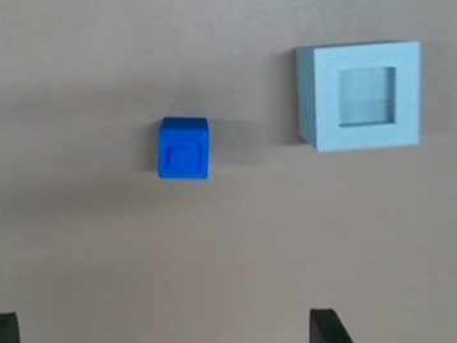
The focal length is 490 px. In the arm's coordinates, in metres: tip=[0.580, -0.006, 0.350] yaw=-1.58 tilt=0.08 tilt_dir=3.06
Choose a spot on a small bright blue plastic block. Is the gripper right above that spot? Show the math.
Small bright blue plastic block: pixel (184, 141)
Where the gripper would land: (192, 131)
Error right in the picture ≈ -0.006 m
Error up in the picture ≈ -0.007 m
Picture right, in the arm's axes = (cos(yaw), sin(yaw)) = (cos(-1.58), sin(-1.58)) = (-0.009, -1.000)
Picture up, in the arm's axes = (-sin(yaw), cos(yaw)) = (1.000, -0.009)
Move = error right · picture right + error up · picture up = -0.006 · (-0.009, -1.000) + (-0.007) · (1.000, -0.009) = (-0.007, 0.006) m
New position = tip + move = (0.580, -0.006) + (-0.007, 0.006) = (0.573, 0.000) m
Distance to move = √((-0.007)² + 0.006²) = 0.009 m
Lined up (within 0.02 m)? 0.009 < 0.02, so yes
